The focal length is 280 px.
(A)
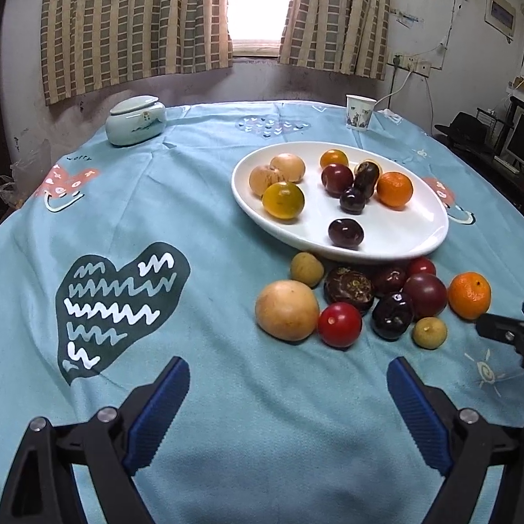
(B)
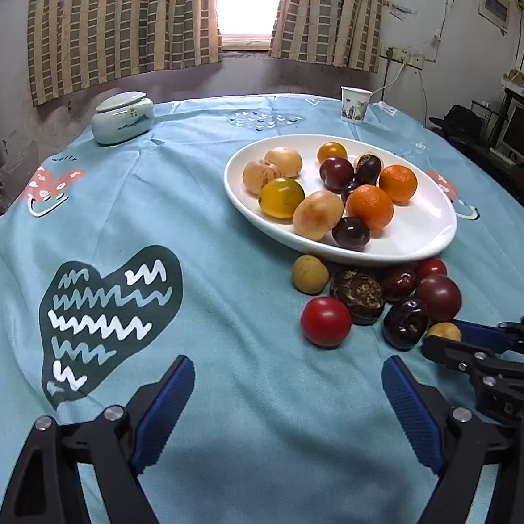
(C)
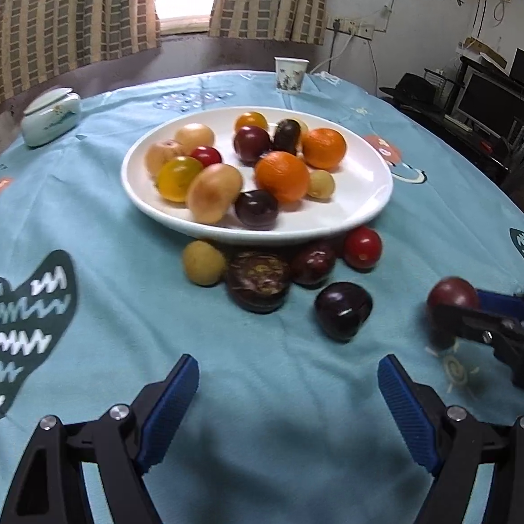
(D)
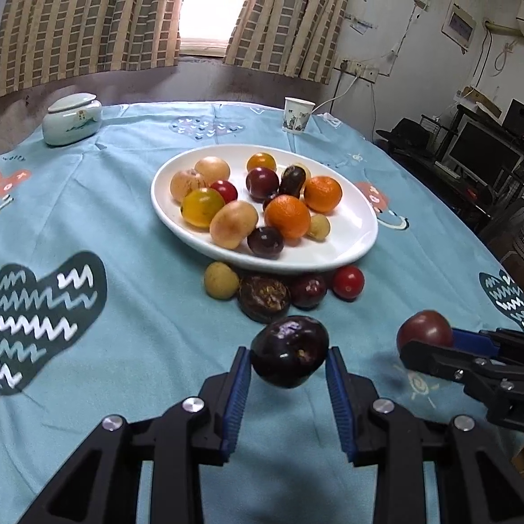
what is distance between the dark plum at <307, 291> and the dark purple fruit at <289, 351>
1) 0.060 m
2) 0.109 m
2
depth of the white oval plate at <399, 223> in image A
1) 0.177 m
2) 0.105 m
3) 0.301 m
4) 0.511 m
3
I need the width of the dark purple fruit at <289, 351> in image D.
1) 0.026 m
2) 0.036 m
2
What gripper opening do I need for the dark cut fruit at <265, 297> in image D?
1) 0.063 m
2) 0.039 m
2
